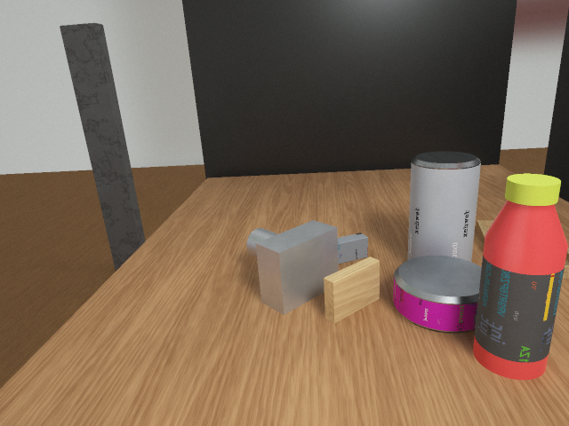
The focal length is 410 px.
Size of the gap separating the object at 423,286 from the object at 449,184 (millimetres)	13
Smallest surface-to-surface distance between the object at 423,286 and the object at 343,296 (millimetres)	14
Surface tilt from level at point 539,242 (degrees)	68
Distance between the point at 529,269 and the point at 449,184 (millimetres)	146
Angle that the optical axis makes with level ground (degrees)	19
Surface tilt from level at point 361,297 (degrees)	90
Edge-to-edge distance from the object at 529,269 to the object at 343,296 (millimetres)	95
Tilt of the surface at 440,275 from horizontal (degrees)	0
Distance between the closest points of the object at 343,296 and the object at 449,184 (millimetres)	69
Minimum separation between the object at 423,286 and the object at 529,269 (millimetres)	8
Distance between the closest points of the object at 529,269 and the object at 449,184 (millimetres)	97
